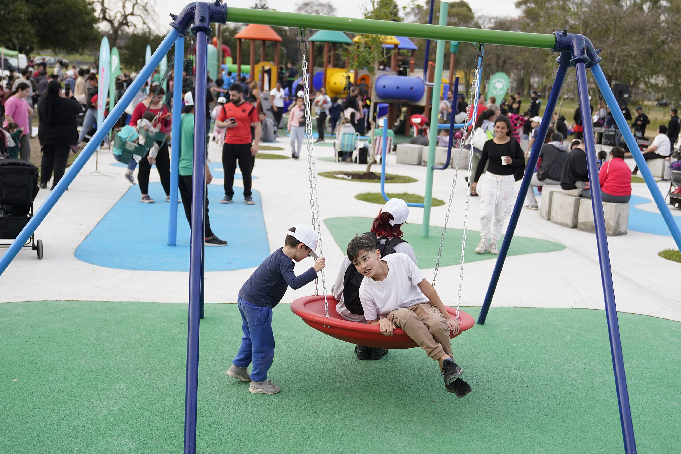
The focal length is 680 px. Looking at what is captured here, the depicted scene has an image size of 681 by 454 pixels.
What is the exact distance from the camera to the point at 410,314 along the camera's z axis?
13.0 ft

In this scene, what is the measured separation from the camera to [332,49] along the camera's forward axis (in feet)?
108

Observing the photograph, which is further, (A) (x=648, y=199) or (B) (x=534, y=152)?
(A) (x=648, y=199)

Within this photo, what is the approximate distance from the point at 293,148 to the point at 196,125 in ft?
46.5

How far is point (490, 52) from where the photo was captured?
202 ft

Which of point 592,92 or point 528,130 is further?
point 592,92

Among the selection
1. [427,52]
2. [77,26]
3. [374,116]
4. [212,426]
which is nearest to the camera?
[212,426]

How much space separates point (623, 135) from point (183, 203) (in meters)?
5.18

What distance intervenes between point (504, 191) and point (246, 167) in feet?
13.4

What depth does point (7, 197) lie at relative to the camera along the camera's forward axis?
6.92 m

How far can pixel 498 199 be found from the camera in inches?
326

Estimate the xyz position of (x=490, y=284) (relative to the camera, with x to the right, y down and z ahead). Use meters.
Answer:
(1.23, 0.47, 5.57)

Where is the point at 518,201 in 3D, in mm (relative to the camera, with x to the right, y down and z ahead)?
(1397, -202, 5327)

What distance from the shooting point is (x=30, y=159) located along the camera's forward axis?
1319 centimetres

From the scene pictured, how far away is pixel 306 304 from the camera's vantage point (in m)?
4.54

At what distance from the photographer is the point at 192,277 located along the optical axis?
3.53 m

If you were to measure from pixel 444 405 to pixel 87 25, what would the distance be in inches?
2310

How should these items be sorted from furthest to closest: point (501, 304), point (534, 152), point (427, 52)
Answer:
point (427, 52), point (501, 304), point (534, 152)

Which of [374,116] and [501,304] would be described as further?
[374,116]

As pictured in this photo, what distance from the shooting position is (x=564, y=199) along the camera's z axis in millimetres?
10777

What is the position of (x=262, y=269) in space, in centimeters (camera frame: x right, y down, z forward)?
(-47, 26, 415)

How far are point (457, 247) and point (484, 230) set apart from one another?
0.47 metres

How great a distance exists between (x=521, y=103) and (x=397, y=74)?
28795 millimetres
